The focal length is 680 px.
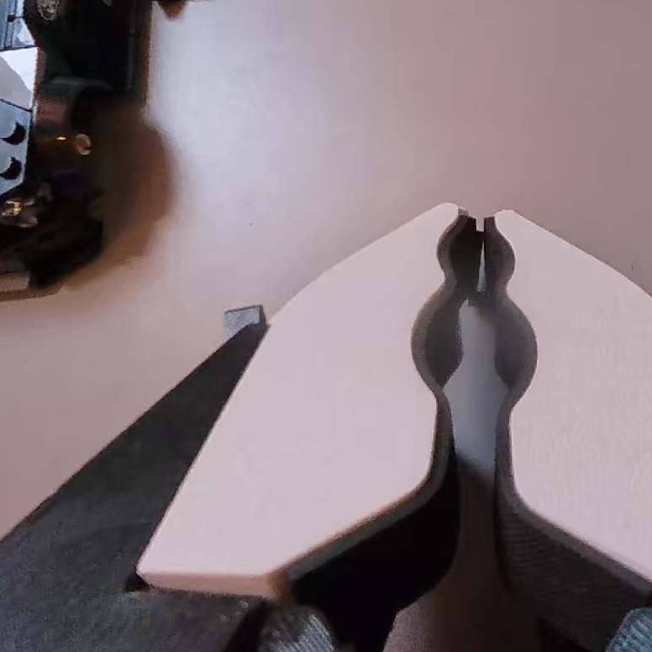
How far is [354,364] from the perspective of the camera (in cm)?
9.0

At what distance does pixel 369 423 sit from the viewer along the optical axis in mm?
81

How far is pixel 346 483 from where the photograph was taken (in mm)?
75

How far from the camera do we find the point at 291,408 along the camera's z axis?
85 millimetres

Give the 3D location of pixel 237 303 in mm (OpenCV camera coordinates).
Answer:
(-19, -6, 168)

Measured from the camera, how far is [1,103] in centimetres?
16.5

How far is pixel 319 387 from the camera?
0.087 metres

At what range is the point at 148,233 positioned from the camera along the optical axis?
0.589 feet

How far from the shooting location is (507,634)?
0.446 feet

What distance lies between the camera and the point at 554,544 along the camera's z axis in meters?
0.066
